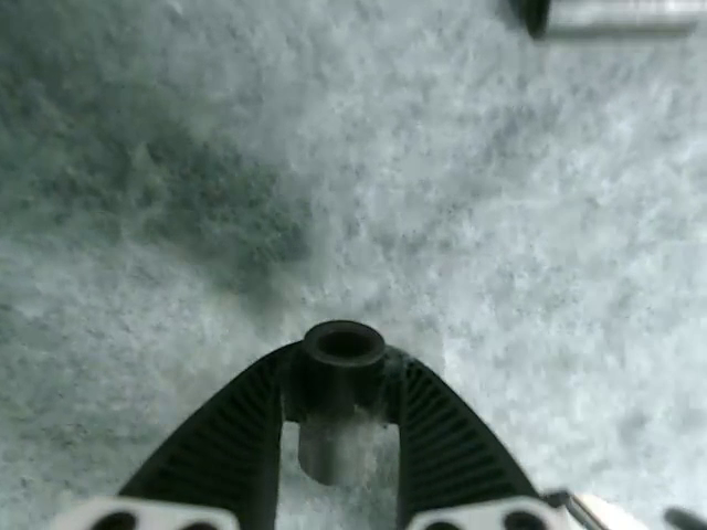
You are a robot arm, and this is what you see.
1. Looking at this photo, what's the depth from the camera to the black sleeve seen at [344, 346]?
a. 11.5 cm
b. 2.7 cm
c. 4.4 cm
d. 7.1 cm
a.
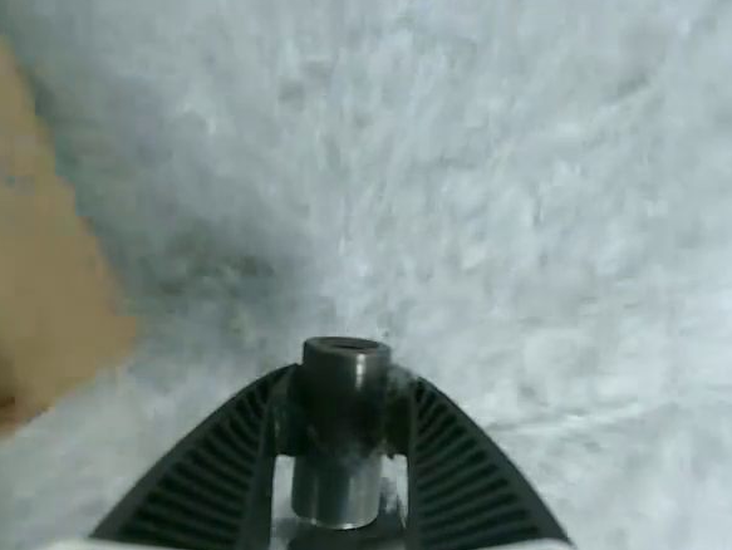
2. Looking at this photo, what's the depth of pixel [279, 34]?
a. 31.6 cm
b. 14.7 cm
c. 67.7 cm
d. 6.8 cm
b.
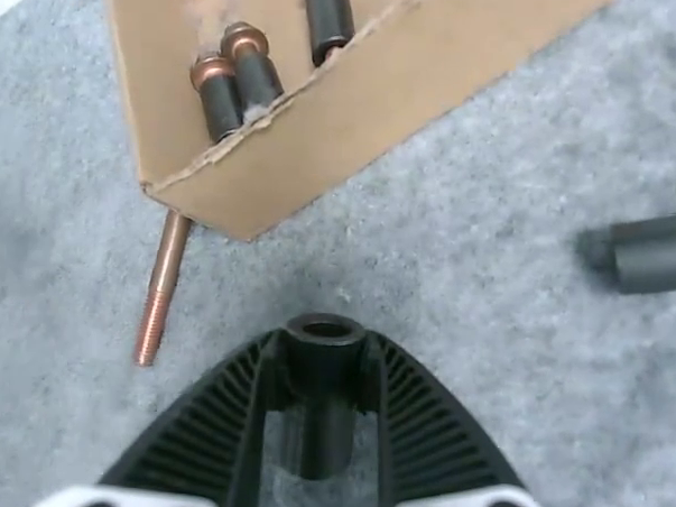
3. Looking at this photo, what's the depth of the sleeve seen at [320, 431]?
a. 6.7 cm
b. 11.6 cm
b.
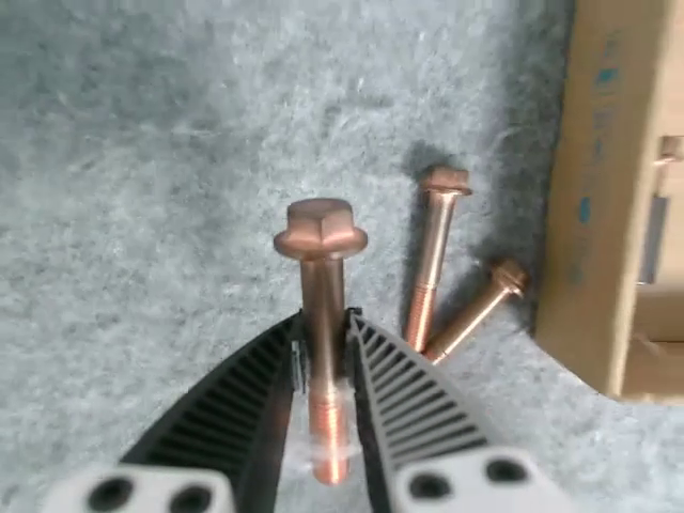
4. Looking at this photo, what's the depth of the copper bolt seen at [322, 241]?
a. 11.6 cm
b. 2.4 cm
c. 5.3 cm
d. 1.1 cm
a.
